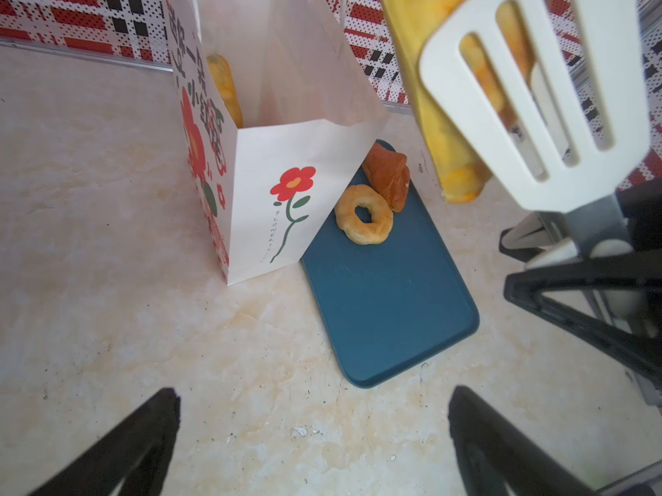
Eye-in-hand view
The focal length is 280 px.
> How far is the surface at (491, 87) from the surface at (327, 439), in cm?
37.2 cm
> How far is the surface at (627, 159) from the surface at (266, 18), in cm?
33.6 cm
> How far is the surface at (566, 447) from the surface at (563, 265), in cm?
50.0 cm
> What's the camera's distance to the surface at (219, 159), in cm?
21.1 cm
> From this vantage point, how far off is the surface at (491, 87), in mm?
104 mm
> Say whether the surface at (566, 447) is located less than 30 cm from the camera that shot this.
No
